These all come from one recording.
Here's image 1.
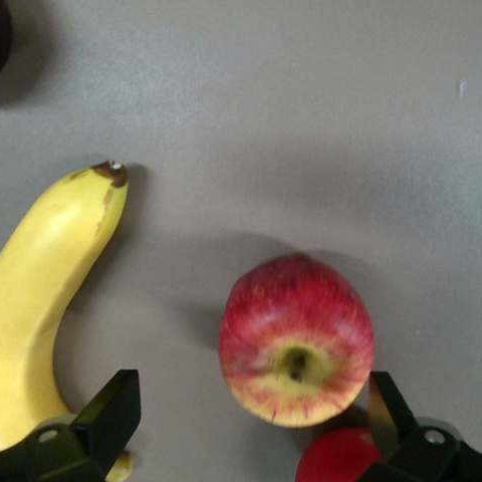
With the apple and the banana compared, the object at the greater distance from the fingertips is the banana.
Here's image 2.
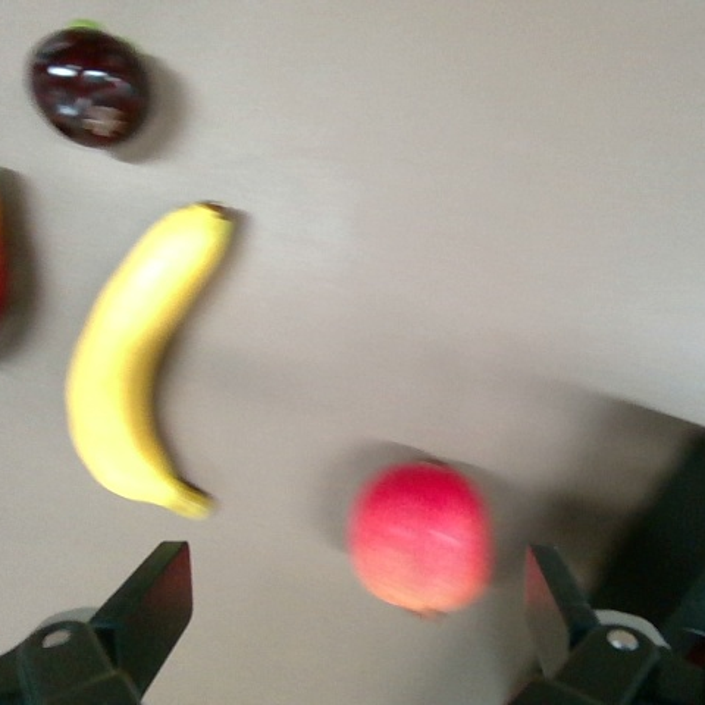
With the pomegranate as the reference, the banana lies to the left in the picture.
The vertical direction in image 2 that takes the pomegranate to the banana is up.
